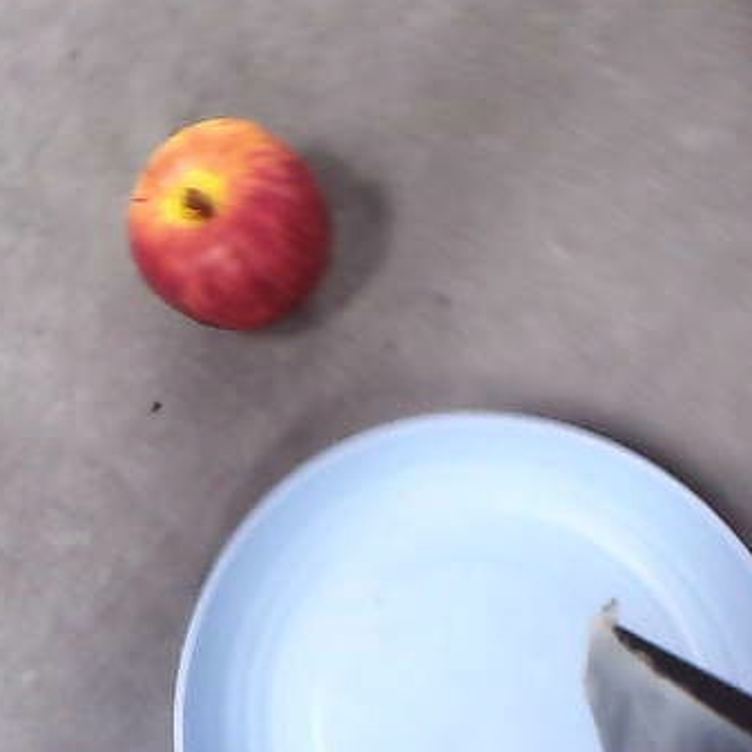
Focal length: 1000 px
Does a 0.1 meters opening suffice to grasp the apple at (x=230, y=222) across its width?

Yes.

